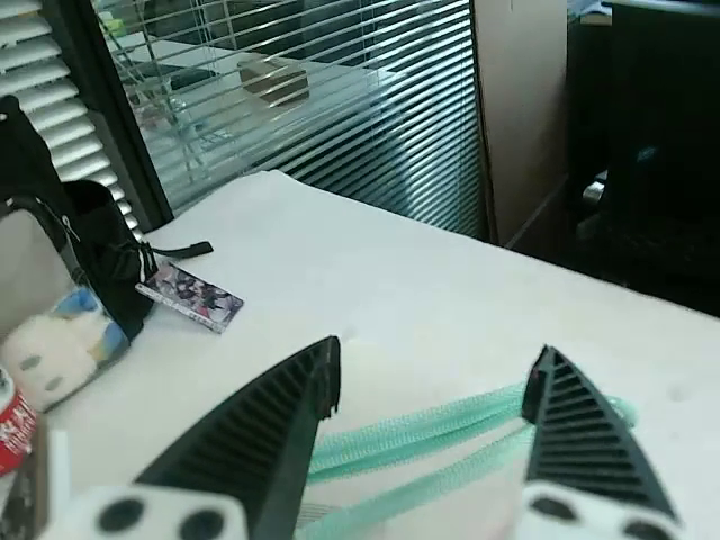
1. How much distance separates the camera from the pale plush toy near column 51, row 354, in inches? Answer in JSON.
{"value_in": 17.3}
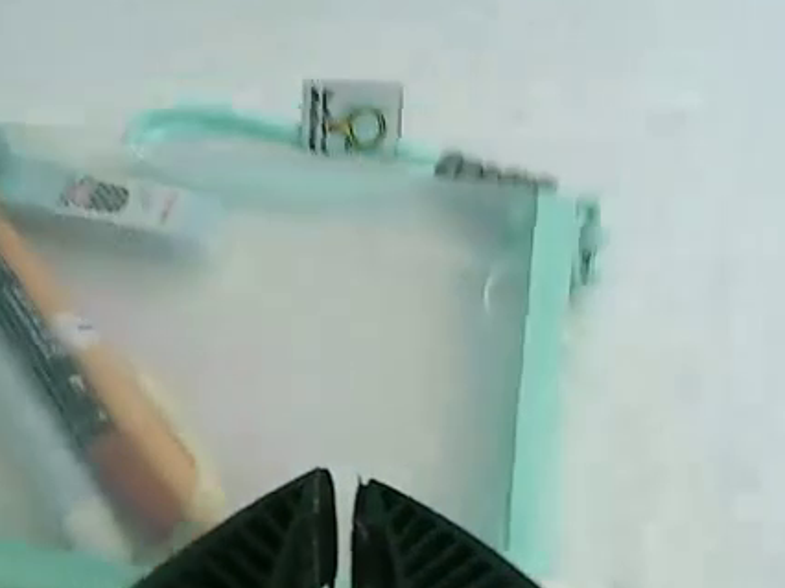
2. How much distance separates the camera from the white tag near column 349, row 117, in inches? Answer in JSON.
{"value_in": 10.5}
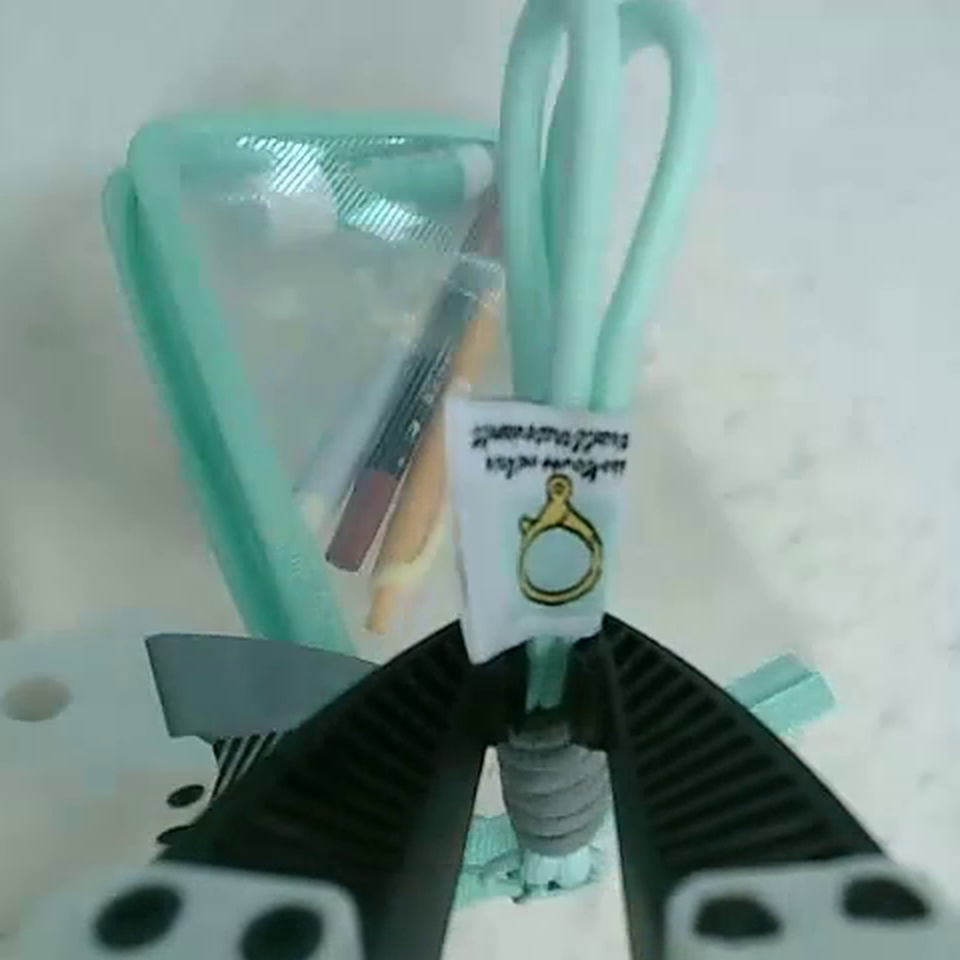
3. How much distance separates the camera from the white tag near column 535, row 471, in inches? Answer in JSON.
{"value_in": 4.5}
